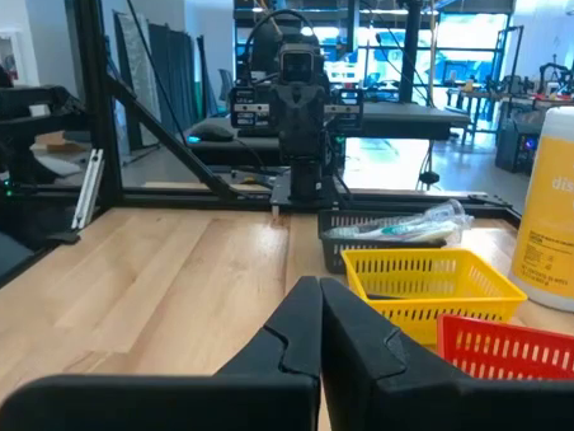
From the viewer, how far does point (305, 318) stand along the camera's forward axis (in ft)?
0.257

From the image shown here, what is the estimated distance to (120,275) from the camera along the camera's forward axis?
1.695 feet

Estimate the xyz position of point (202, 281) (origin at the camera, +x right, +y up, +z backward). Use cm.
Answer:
(-10.4, -8.2, -50.7)

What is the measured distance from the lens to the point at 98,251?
1.909 ft

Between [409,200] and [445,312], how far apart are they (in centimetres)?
46.1

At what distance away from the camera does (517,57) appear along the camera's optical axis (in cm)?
415.7

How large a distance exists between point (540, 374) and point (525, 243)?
0.656 ft

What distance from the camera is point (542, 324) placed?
429 millimetres

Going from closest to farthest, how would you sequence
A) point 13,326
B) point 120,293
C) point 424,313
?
point 424,313
point 13,326
point 120,293

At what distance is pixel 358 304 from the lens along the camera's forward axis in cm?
8.6

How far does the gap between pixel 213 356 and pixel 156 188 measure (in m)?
0.530

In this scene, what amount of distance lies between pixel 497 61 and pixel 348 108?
4.420 meters

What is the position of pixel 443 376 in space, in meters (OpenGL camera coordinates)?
(0.022, -0.023, -0.058)

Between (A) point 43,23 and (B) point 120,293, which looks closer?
(B) point 120,293

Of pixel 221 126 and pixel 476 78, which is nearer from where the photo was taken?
pixel 221 126

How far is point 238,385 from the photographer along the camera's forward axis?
1.28 inches

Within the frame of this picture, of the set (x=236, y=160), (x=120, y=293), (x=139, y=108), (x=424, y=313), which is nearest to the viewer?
(x=424, y=313)

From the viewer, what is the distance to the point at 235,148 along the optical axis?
1.066 metres

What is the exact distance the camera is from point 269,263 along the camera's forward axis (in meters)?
0.557

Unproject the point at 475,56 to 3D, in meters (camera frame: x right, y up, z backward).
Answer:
(1.960, 1.648, -4.292)

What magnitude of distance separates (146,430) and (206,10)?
5.055 metres

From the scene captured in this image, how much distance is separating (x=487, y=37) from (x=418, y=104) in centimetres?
358.5

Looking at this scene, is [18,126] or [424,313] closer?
[424,313]
